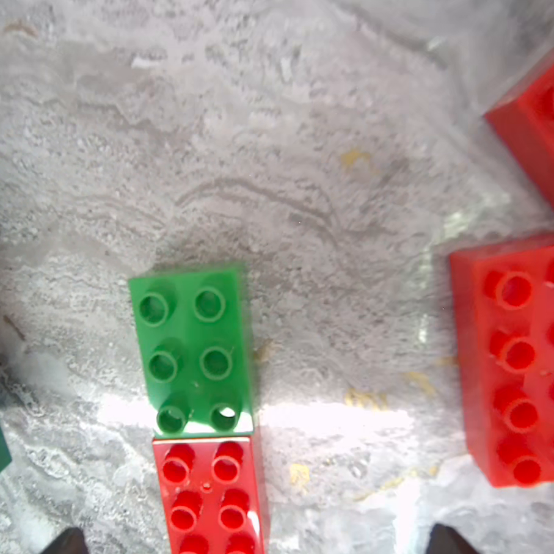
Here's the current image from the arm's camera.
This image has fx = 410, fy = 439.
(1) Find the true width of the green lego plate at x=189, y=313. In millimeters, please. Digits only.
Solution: 31
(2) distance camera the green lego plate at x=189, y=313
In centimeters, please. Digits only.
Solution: 11.7
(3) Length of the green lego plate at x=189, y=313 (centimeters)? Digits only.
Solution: 4.7
